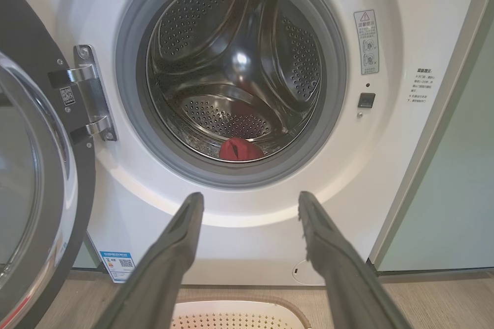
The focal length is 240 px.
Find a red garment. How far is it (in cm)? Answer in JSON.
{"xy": [238, 149], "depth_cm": 41.1}
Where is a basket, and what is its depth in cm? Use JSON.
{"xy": [227, 327], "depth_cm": 46.2}
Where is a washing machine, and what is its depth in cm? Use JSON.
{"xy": [148, 88], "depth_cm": 35.4}
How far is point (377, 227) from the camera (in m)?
0.480
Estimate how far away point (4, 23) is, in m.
0.207
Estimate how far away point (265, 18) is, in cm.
30.6
